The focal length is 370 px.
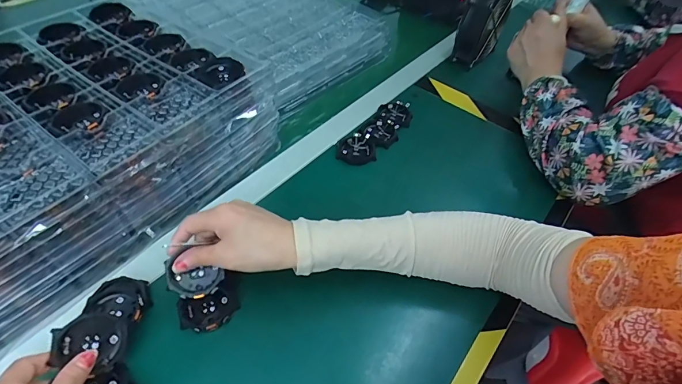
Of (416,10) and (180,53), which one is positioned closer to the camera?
(180,53)

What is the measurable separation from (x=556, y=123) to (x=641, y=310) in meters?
0.342

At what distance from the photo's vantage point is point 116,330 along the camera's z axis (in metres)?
0.324

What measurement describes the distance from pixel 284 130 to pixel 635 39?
628 mm

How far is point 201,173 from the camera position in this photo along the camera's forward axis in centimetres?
43.6

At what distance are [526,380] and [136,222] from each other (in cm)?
86.6

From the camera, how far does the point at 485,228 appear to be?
0.365 m

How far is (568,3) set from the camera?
0.605m

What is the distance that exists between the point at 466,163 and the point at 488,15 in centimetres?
25.0

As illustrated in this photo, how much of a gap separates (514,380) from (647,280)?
0.724m

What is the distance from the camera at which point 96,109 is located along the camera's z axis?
387 millimetres

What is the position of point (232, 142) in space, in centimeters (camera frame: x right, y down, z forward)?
(-13.0, -5.9, 44.6)

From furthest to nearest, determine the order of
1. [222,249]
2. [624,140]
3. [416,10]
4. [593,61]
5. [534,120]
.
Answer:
[416,10], [593,61], [534,120], [624,140], [222,249]

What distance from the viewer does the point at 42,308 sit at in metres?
0.352

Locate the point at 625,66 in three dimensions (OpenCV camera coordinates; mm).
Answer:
(513, -227, 674)

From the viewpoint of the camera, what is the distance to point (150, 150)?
14.30 inches

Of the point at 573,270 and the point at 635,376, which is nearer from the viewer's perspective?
the point at 635,376

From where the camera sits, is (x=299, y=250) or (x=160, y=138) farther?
(x=160, y=138)

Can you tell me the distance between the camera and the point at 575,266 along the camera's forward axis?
0.930 ft

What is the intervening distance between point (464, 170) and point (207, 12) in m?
0.517

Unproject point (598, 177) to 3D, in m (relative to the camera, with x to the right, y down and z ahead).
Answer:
(0.301, -0.017, 0.436)

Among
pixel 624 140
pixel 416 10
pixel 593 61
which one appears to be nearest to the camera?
pixel 624 140

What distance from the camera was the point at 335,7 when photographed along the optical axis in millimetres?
691
